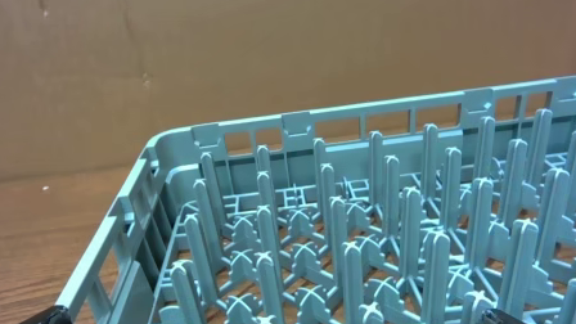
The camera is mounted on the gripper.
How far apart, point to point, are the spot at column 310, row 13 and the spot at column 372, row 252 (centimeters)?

Around 33.2 cm

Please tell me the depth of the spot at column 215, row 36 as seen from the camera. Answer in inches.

Around 21.8 in

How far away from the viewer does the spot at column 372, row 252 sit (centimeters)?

Around 36.4 cm

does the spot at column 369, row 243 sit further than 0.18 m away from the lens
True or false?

True

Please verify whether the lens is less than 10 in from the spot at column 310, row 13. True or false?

False

